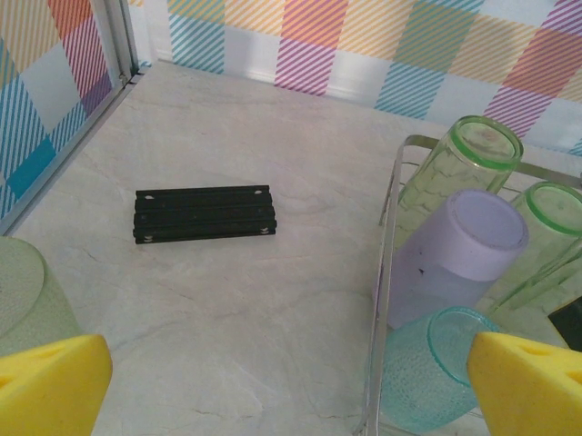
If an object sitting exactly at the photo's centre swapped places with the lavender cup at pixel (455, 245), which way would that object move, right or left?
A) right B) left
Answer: A
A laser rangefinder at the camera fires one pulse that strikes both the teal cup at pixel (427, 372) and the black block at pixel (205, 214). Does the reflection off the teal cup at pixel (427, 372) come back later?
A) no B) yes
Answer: A
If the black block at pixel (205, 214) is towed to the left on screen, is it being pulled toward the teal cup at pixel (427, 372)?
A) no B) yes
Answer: A
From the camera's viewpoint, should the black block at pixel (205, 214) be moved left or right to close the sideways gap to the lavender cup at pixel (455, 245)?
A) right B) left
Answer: A
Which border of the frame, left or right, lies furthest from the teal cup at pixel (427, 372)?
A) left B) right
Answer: A
